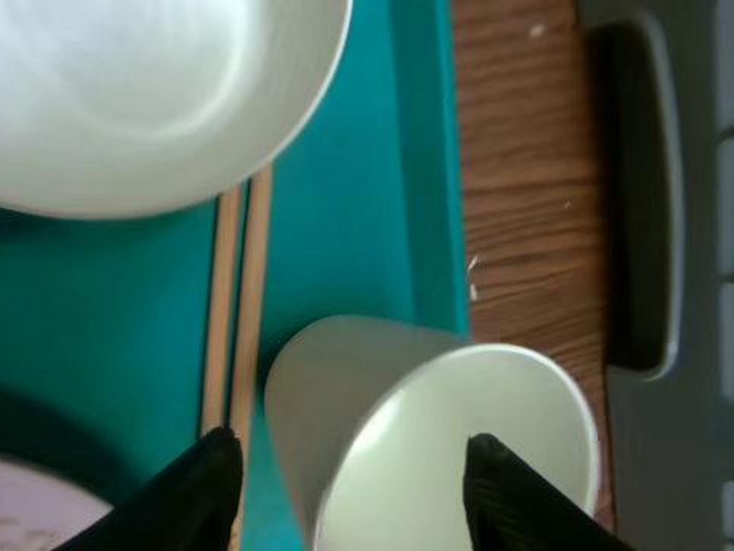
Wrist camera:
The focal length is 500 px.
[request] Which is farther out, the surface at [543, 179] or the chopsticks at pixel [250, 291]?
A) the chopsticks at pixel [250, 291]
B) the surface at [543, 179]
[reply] B
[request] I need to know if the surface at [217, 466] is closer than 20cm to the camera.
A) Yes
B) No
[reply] A
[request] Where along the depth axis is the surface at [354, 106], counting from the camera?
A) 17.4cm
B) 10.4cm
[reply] A
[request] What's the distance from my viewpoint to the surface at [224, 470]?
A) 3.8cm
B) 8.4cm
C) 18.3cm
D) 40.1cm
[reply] B
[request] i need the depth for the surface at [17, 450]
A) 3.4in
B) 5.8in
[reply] B
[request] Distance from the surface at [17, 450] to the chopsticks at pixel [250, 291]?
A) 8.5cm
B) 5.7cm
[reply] A
